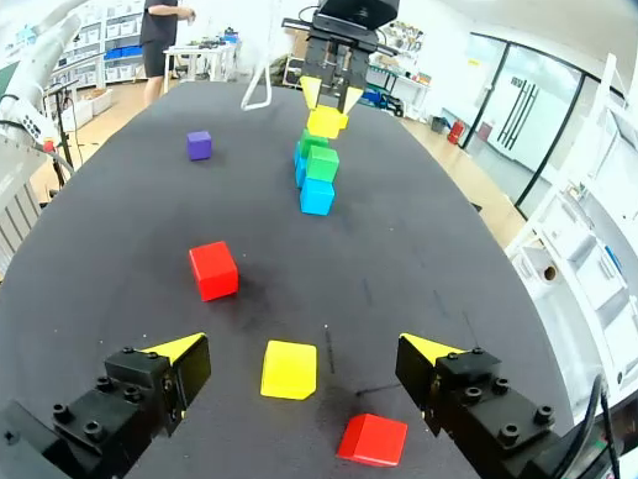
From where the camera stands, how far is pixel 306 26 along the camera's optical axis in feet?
0.707

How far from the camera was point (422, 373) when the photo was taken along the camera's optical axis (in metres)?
0.080

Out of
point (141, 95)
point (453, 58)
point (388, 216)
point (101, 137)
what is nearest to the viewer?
point (388, 216)

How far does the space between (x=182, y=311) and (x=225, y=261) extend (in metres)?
0.053

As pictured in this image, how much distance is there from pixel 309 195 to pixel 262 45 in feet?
13.094

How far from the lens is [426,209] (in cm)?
36.8

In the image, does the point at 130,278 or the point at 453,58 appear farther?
the point at 453,58

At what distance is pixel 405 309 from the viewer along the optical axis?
0.747ft

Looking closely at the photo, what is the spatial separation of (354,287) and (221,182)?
197 mm

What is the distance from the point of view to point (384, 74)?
3.345m

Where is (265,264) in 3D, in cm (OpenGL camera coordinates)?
(-4.7, -2.2, -22.6)

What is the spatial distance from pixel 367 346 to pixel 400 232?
161 millimetres

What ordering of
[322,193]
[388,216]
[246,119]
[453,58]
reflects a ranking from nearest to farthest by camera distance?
[322,193] < [388,216] < [246,119] < [453,58]

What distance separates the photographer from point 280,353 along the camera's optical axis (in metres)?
0.143

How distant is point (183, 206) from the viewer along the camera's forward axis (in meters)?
0.251

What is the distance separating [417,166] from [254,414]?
1.626 ft

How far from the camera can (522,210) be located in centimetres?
268.6

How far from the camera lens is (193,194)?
10.56 inches

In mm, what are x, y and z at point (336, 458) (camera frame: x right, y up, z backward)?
(12, -141, -124)

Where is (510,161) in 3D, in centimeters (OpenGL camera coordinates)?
(270.1, 112.8, -284.0)

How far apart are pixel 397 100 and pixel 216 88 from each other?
374.5cm

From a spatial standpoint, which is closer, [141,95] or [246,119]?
[246,119]

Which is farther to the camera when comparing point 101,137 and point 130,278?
point 101,137
